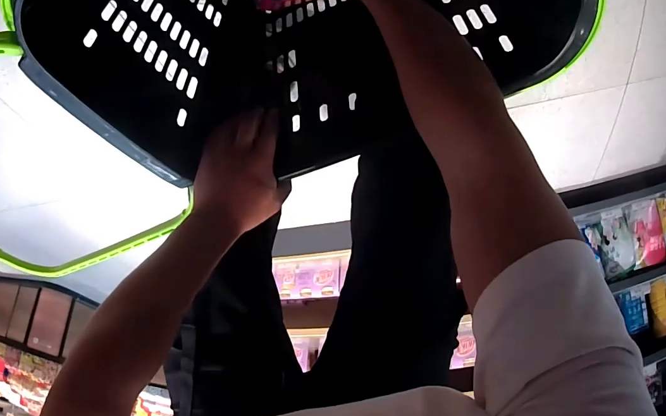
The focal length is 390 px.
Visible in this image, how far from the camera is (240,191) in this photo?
390 millimetres

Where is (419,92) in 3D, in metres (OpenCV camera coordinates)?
(0.075, -0.094, 0.313)

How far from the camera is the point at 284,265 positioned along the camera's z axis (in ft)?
4.699

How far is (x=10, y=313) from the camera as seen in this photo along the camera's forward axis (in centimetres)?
235.0

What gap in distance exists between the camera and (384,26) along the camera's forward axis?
0.341 meters

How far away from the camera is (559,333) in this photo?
17.6cm

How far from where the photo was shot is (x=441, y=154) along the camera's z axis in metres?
0.305

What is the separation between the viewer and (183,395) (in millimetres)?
424

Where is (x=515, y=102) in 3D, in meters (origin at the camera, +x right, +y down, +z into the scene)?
(0.513, -0.264, 0.960)

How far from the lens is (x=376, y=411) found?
25.5 centimetres

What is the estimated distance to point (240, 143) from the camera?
414 mm
